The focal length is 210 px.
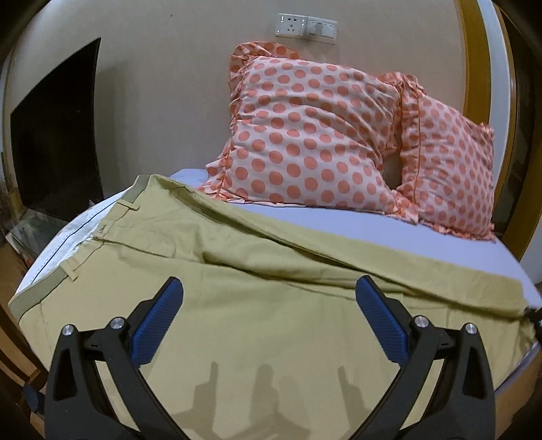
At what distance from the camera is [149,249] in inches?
9.89

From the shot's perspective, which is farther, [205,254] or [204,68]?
[204,68]

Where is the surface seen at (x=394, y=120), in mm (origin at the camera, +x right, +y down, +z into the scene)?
(360, -297, 471)

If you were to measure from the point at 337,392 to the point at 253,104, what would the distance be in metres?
0.542

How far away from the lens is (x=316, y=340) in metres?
0.181

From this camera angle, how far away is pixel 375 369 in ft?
0.482

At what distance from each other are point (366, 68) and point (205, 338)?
0.705 metres

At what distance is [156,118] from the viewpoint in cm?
56.8

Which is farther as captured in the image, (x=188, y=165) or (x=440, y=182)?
(x=188, y=165)

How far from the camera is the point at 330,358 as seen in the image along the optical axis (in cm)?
16.2

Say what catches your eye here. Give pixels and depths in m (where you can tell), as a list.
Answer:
- dark panel (57, 135)
- wall socket (306, 25)
- pale blue sheet (407, 230): 0.400 m

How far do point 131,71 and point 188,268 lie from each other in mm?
784

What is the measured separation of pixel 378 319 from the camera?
0.259ft

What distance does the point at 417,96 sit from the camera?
0.409 meters

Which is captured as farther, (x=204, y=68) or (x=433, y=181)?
(x=204, y=68)

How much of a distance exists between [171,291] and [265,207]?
0.335 m

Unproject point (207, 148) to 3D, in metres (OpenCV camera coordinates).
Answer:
(-0.196, -0.232, 0.601)

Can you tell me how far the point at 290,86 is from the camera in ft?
1.388
